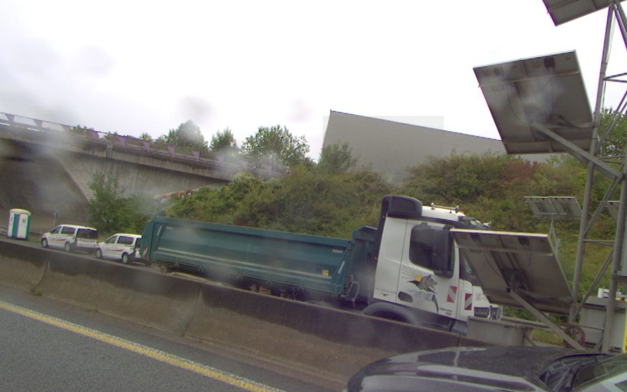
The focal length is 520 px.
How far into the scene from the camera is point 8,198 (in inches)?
2310

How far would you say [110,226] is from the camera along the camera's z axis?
4705cm

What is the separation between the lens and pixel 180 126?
228ft

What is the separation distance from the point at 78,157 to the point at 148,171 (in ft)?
20.7

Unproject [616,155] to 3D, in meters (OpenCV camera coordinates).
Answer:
(3.62, -0.47, 6.07)

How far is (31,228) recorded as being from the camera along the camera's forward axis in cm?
5251

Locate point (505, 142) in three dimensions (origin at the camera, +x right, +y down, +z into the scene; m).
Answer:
(2.81, -0.76, 7.59)

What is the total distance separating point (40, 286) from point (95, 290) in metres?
1.49

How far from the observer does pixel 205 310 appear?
7624 millimetres

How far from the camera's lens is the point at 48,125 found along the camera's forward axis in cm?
4988

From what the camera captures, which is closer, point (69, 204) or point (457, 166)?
point (457, 166)

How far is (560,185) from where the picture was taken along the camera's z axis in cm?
3528

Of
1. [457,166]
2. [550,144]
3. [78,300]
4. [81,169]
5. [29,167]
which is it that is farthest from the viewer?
[29,167]

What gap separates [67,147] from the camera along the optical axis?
1954 inches

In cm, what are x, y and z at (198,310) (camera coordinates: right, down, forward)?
(-167, 162, 770)

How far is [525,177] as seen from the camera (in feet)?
120

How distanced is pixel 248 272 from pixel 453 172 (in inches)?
1205

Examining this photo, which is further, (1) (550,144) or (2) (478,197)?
(2) (478,197)

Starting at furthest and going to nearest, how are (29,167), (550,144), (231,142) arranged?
(231,142)
(29,167)
(550,144)

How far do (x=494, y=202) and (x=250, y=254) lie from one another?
1122 inches

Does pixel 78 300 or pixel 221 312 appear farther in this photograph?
pixel 78 300

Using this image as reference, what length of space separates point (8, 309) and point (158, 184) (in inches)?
1724

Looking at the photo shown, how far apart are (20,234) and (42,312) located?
1560 inches
